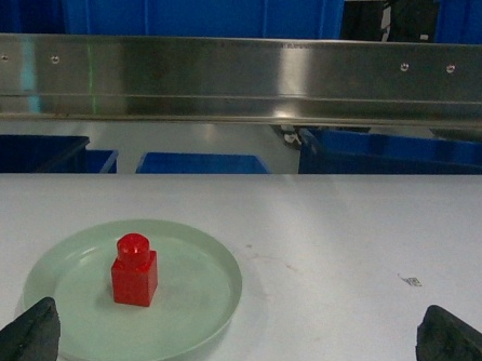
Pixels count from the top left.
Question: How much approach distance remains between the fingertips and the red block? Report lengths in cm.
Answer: 20

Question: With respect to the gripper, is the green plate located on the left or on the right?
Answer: left

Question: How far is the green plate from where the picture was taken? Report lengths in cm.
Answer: 33

